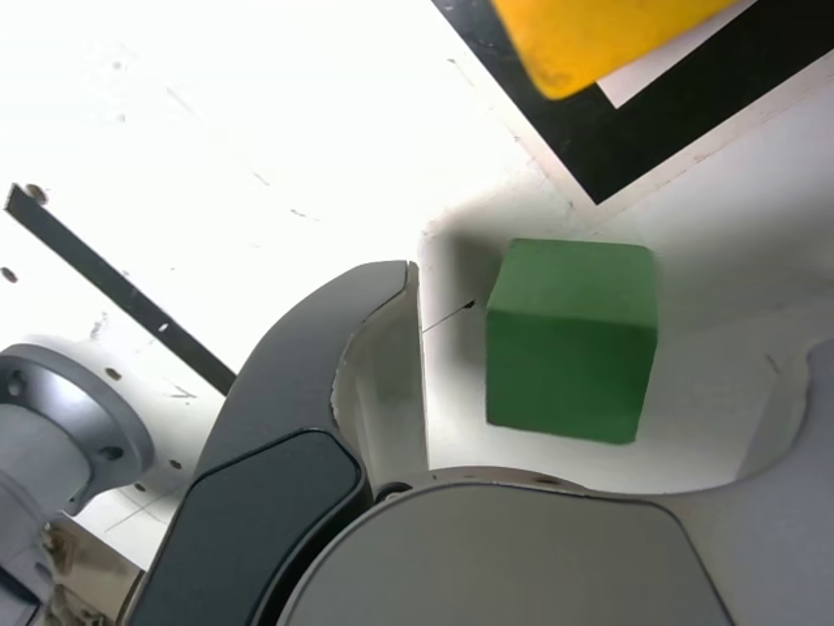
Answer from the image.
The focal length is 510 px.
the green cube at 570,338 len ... 5.4 cm.
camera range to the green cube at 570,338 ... 11.9 cm.
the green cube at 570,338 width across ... 3.8 cm.
